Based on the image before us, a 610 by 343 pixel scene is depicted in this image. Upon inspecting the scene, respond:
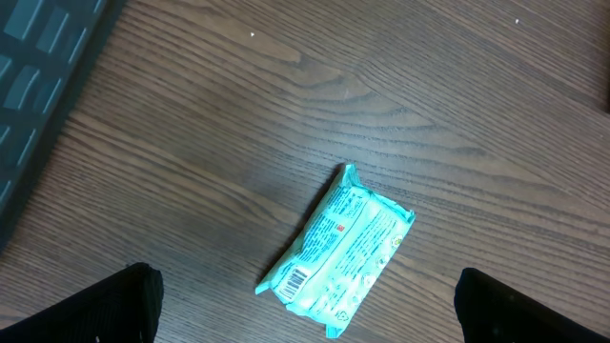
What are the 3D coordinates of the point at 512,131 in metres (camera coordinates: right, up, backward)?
(0.191, 0.038, -0.285)

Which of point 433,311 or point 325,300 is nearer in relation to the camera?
point 325,300

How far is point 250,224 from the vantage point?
10.24 inches

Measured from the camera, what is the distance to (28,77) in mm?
169

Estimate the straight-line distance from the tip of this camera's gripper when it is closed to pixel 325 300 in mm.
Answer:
168

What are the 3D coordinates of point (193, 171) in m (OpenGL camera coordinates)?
(-0.092, 0.001, -0.254)

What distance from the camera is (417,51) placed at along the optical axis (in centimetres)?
27.2

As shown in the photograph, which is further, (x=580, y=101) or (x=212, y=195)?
(x=580, y=101)

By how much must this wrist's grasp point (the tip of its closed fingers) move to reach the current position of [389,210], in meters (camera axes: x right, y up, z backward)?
(0.066, 0.004, -0.147)

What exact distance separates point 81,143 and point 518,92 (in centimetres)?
38.0

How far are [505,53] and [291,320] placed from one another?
1.012 ft

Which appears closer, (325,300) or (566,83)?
(325,300)

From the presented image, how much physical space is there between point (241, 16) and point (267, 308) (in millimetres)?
246

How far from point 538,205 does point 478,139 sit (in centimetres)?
8.8

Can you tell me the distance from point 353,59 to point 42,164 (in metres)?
0.259

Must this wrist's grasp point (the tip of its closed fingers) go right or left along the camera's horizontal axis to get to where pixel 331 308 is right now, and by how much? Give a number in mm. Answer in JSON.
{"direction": "right", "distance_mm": 21}

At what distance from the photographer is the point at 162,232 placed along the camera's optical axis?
25.2 cm

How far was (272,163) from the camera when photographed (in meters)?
0.261

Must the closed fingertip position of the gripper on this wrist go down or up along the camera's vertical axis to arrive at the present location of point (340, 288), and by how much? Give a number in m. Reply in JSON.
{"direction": "down", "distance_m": 0.059}

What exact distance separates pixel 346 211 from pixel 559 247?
221mm

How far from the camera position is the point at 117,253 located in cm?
24.9

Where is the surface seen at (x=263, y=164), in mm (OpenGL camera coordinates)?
(-35, 7, -260)

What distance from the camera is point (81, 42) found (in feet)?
0.652

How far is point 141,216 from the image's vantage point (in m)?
0.250

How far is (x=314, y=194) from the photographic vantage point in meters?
0.265
